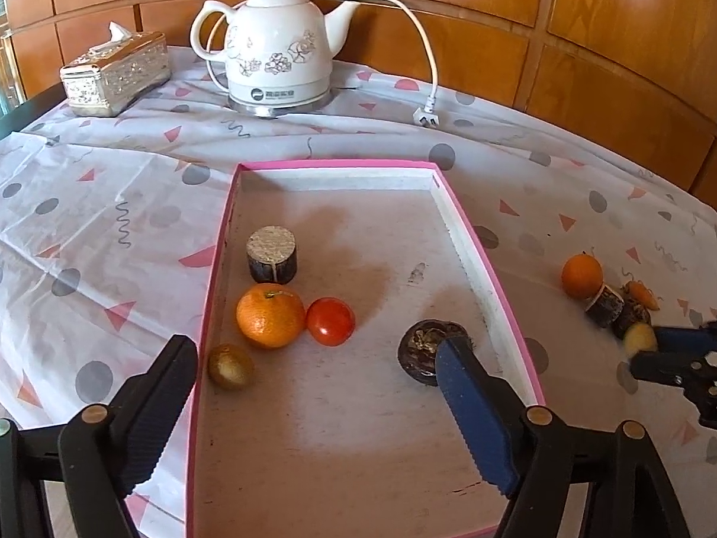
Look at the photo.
The real-world width of the small red fruit is close to 30 millimeters.
Measured from the camera, the patterned cloth at x=70, y=240 is 287 millimeters away.
As the crow flies, the patterned cloth at x=70, y=240 to the tray at x=336, y=457 is 293 millimeters.
In this image, the depth of the tray is roughly 170 millimeters.
